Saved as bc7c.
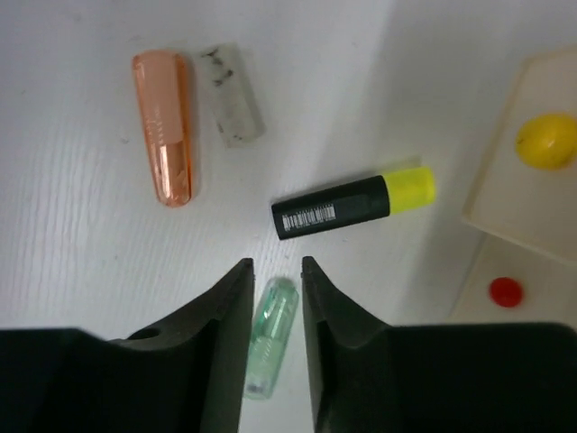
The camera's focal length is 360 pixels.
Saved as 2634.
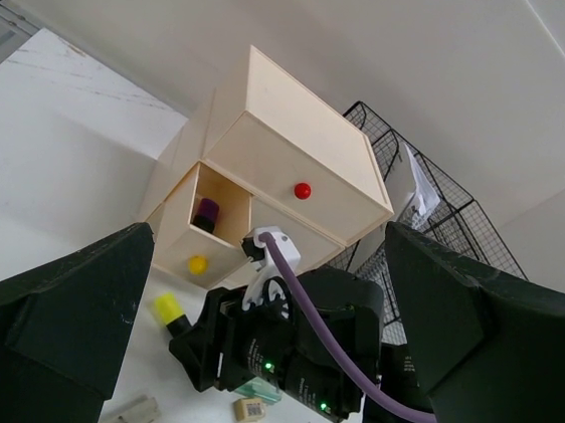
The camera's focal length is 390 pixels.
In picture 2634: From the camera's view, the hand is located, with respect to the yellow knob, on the right.
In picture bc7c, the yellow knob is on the right.
